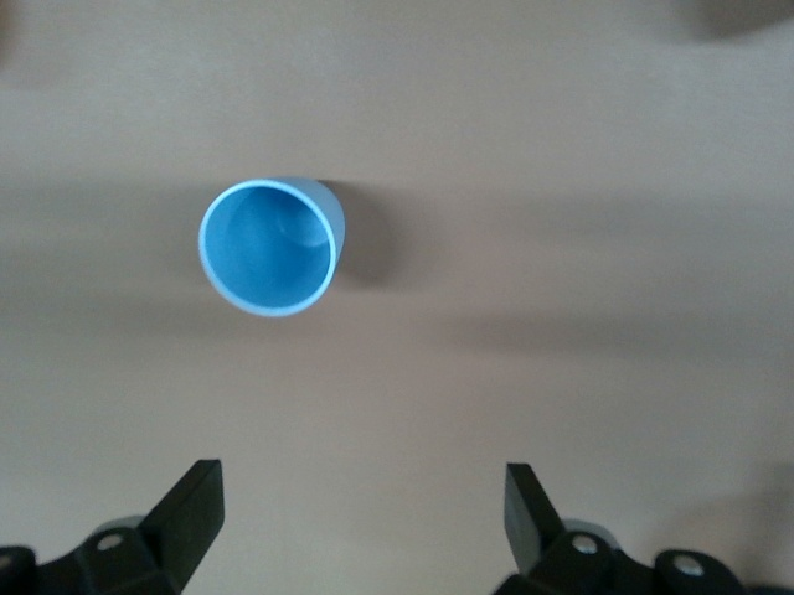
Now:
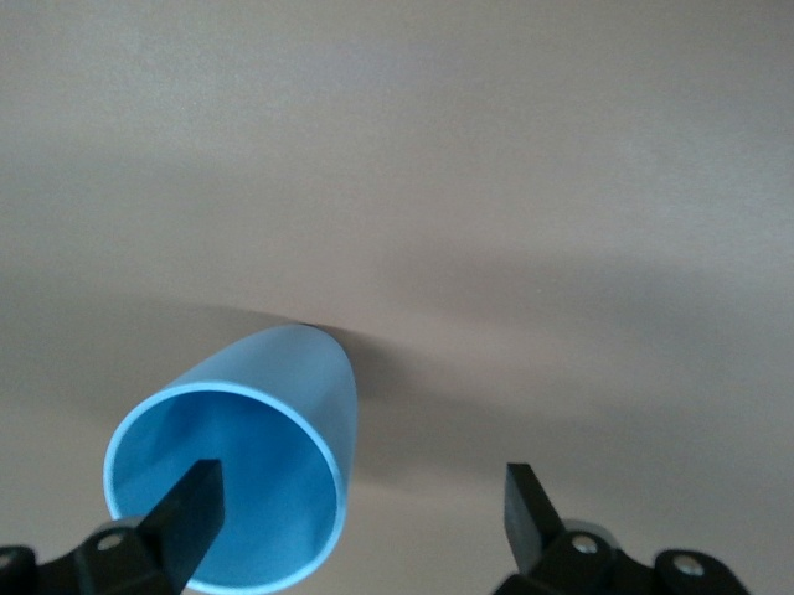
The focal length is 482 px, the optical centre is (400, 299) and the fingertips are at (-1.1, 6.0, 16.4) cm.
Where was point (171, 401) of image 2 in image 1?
[240, 194]
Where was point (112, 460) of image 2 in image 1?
[206, 229]
